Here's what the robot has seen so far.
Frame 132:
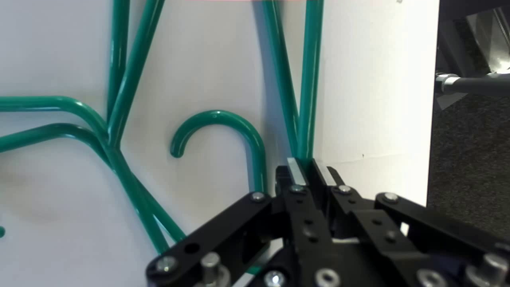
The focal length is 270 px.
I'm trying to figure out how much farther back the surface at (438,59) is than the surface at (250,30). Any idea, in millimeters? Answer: 669
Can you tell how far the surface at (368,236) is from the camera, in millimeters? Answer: 89
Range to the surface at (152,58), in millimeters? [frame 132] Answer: 164
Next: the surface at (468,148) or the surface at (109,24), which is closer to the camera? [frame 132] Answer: surface at (109,24)
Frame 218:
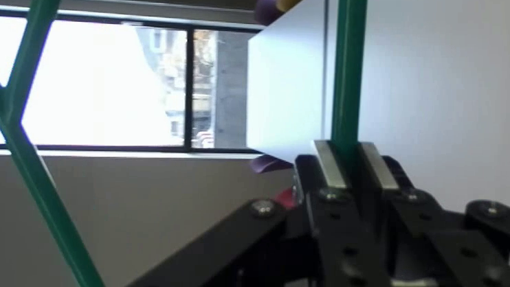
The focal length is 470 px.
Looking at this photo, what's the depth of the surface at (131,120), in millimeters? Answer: 3393
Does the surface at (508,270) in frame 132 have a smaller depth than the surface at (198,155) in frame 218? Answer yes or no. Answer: yes
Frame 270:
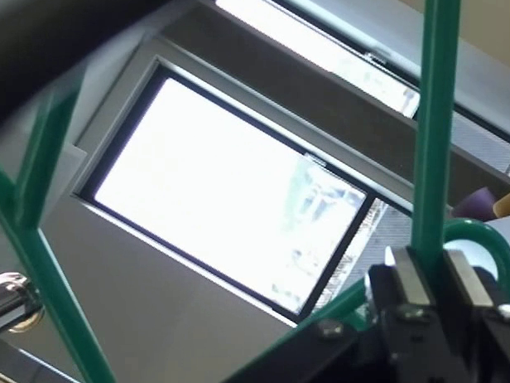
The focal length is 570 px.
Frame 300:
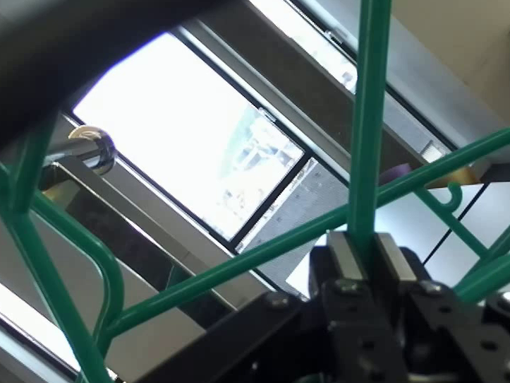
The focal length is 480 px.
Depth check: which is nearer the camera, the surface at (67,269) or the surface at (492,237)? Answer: surface at (492,237)
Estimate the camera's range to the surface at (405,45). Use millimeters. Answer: 3034
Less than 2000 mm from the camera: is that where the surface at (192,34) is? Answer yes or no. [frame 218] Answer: no
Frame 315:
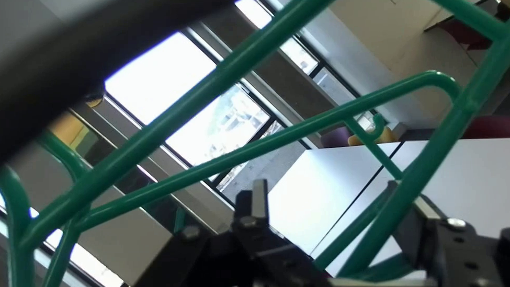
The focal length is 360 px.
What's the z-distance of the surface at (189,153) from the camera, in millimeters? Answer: 3389
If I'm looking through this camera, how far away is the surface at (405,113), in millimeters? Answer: 3350
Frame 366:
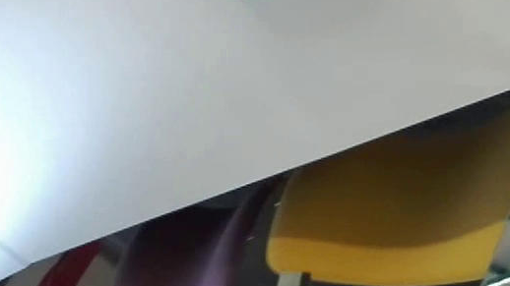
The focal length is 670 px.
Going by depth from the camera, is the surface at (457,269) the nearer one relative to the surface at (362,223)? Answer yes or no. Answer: yes
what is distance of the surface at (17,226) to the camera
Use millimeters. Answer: 1453
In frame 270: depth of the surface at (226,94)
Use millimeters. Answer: 3401
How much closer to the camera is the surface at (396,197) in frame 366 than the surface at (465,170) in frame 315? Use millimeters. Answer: 329
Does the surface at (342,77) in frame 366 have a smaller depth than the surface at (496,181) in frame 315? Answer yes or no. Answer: yes
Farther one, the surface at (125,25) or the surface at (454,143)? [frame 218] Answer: surface at (125,25)
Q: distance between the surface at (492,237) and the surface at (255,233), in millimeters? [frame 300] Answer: 2180
